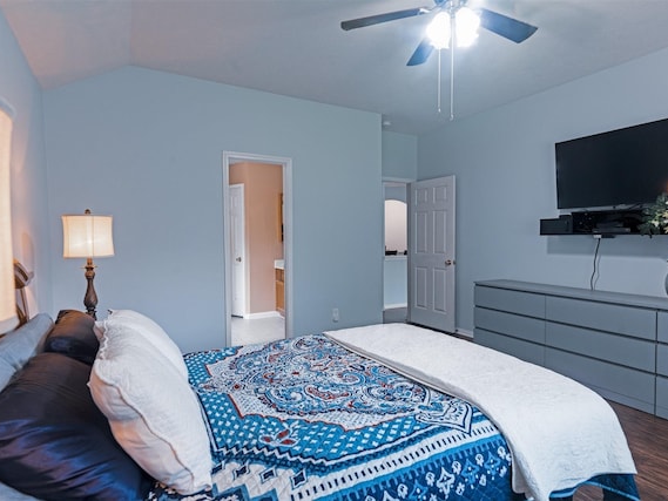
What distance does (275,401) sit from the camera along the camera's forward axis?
155cm

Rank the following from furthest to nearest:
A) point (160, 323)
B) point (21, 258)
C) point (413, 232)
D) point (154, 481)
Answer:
1. point (413, 232)
2. point (160, 323)
3. point (21, 258)
4. point (154, 481)

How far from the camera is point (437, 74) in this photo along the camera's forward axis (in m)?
3.47

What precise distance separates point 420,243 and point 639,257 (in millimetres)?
2629

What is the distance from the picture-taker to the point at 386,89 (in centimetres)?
386

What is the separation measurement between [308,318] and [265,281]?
2.08 meters

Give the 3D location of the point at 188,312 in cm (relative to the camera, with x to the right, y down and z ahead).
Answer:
(-137, 59, 371)

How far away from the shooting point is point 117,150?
3.44 meters

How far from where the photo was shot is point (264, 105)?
4.04 metres

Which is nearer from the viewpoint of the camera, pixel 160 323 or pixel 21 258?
pixel 21 258

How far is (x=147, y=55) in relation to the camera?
3.22 meters

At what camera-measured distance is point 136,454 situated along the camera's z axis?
103cm

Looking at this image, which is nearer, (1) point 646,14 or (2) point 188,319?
(1) point 646,14

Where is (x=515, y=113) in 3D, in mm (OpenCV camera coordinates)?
(1985, -1497, 4162)

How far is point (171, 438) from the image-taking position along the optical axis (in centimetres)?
104

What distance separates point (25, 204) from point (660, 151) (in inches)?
175

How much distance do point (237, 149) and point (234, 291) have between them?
2.89 metres

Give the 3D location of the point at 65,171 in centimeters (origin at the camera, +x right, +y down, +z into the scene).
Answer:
(-220, -64, 326)

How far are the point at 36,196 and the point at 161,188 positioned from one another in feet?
3.17

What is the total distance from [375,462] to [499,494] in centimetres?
48

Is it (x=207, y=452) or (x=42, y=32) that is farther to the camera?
(x=42, y=32)

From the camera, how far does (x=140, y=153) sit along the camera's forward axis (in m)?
3.51

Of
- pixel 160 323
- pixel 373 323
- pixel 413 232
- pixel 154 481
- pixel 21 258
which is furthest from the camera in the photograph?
pixel 413 232
